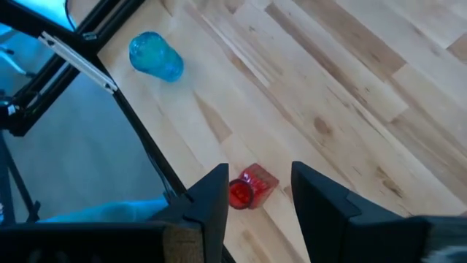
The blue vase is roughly 0.063 m across.
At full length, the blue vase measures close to 0.104 m.
